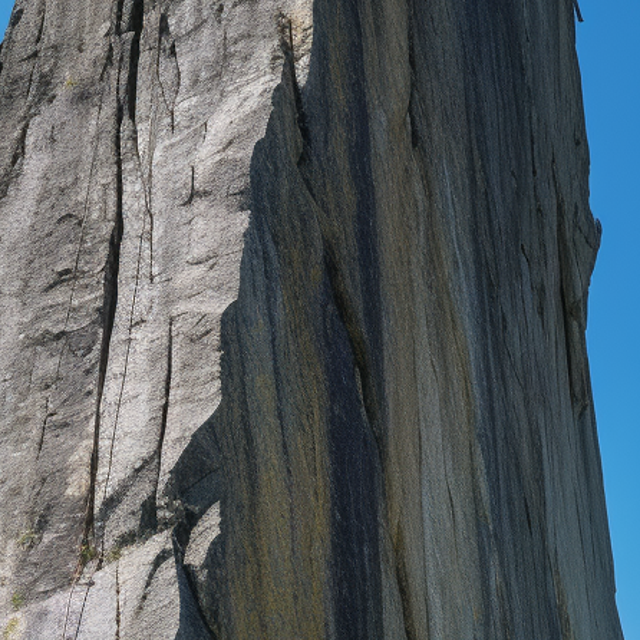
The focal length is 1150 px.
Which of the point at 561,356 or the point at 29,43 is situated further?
the point at 561,356

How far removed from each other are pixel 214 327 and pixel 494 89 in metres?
16.0

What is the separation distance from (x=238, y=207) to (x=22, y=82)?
7.40 m

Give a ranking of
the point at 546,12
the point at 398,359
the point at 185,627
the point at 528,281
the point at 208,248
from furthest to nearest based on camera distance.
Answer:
the point at 546,12
the point at 528,281
the point at 398,359
the point at 208,248
the point at 185,627

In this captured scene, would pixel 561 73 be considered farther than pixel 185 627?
Yes

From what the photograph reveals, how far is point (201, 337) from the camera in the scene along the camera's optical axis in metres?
14.9

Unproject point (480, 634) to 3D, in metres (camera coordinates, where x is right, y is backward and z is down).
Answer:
(2.85, -20.76, 5.61)

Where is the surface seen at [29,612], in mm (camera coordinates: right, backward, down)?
(-3654, -14440, 3663)

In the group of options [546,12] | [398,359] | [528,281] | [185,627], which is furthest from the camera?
[546,12]

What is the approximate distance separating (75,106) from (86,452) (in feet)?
23.0

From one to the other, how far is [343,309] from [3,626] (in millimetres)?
6514

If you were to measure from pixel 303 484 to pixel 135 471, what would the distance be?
2.28 metres

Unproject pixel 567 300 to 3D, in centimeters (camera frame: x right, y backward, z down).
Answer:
(810, -3787, -65)

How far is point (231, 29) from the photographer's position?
18.3 metres

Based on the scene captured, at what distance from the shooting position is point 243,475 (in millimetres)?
14372

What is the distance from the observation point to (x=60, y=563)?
14621 mm

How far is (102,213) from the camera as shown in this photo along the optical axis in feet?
58.4

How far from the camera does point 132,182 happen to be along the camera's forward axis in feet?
58.3

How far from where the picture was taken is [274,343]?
15498 millimetres

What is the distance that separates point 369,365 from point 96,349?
4054mm

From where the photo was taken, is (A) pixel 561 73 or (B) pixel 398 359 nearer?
(B) pixel 398 359

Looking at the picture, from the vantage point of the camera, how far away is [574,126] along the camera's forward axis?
42530 millimetres

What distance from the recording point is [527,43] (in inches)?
1311
